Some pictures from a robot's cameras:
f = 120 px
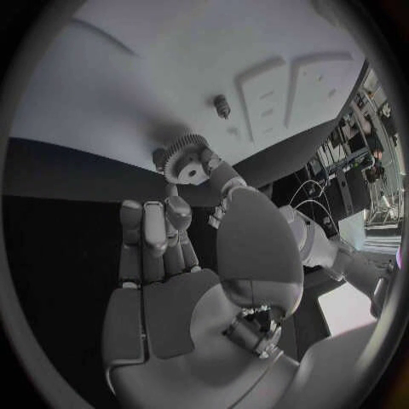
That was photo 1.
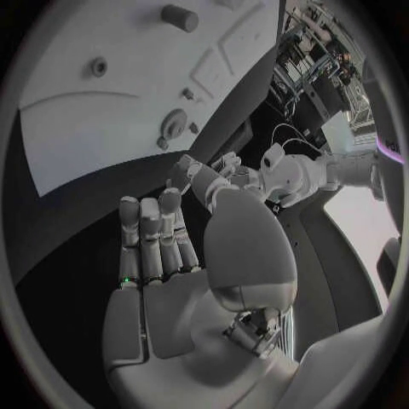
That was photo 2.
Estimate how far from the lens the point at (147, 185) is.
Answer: Looks like 35.4 cm.
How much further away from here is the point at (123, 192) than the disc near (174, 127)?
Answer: It's 6.4 cm farther away.
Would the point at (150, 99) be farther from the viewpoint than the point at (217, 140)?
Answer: Nope
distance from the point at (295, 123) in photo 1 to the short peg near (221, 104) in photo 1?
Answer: Around 16.0 cm.
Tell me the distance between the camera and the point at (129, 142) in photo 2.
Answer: About 16.3 cm.
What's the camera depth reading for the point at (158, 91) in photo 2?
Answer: Around 12.9 cm.
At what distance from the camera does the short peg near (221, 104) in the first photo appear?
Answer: Looks like 9.8 cm.
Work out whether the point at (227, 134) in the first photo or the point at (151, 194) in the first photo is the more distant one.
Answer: The point at (151, 194) in the first photo is the farther one.
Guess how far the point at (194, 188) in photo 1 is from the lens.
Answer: Close to 35.5 cm.
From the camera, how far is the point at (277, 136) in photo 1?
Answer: I'd estimate 18.2 cm.
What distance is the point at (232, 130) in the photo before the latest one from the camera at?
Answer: The camera is 15.4 cm from the point at (232, 130) in the photo before the latest one.
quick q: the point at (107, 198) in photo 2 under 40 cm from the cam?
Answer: Yep
